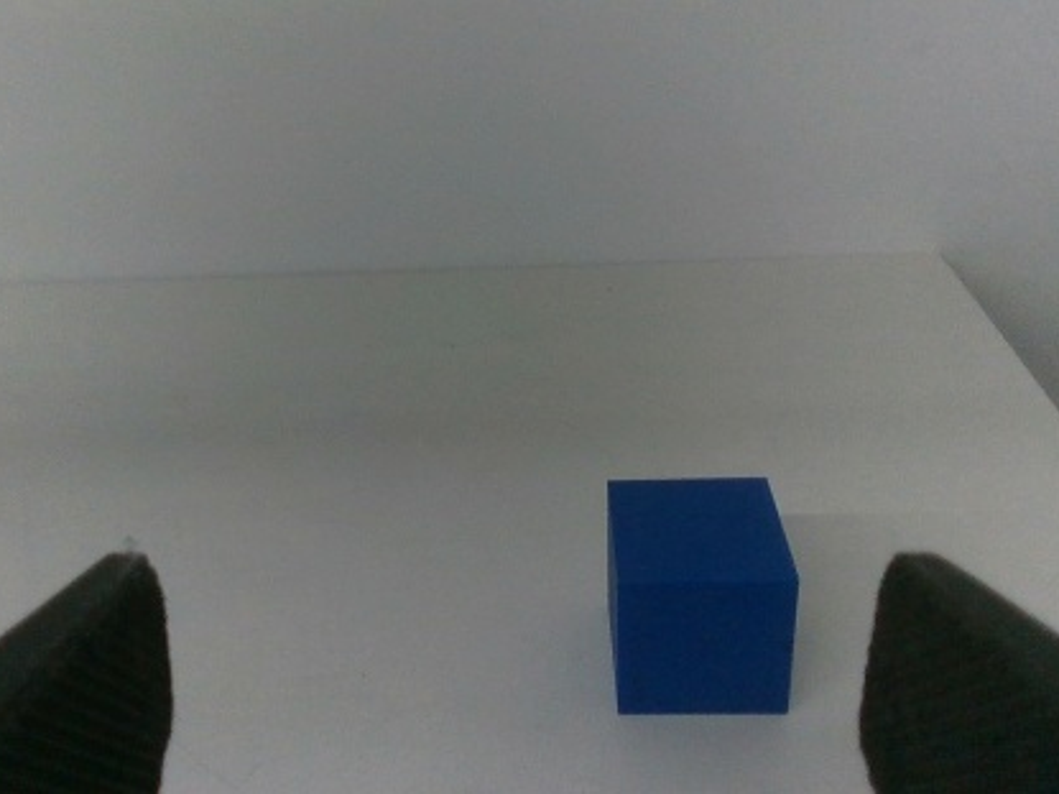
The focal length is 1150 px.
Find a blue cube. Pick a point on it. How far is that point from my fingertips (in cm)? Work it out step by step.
Where the fingertips would meet: at (521, 639), depth ≈ 11.9 cm
Blue cube: at (700, 593), depth ≈ 31.9 cm
Forward = object depth - fingertip depth = 31.9 - 11.9 = 20.0 cm
Right of the fingertips ≈ 6.0 cm
Down from the fingertips ≈ 4.1 cm
Straight-line distance = √(forward² + right² + down²) = √(20.0² + 6.0² + 4.1²) = 21.3 cm
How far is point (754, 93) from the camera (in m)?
0.610
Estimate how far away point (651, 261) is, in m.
0.653
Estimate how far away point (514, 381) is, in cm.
53.5
